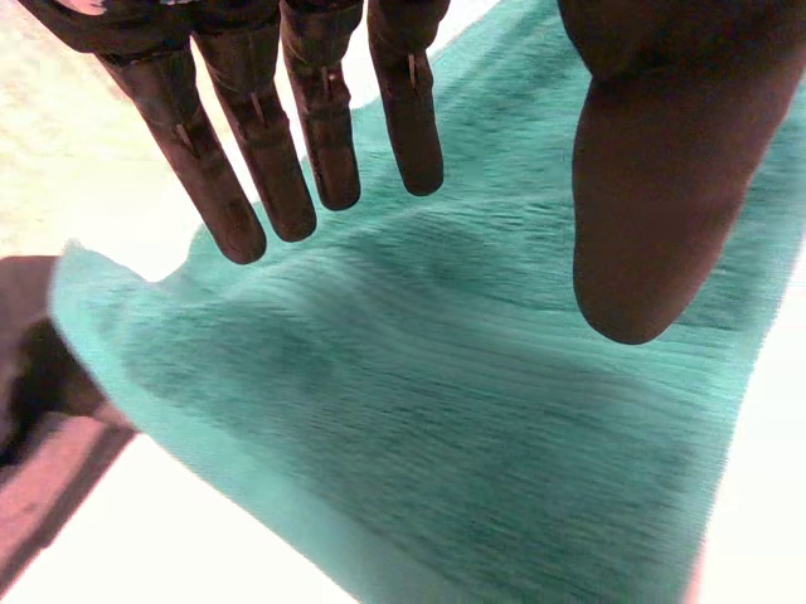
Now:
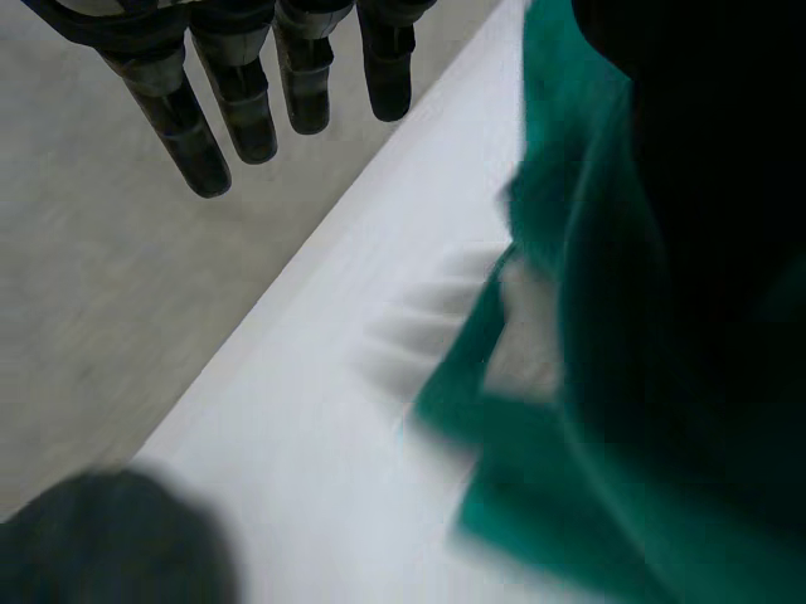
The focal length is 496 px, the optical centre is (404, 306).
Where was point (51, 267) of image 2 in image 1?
out of view
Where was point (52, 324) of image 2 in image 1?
out of view
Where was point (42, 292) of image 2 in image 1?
out of view
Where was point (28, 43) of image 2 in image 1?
out of view
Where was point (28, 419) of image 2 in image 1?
out of view
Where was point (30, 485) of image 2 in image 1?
out of view
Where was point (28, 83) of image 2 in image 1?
out of view
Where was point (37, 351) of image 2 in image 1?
out of view
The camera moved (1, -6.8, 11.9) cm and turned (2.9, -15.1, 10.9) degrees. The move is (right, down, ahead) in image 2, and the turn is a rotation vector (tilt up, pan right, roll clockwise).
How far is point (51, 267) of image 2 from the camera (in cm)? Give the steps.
Same point in image 1: out of view, so can't triangulate
Depth ~ 52.3 cm
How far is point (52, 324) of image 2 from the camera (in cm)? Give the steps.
Same point in image 1: out of view, so can't triangulate
Depth ~ 52.7 cm
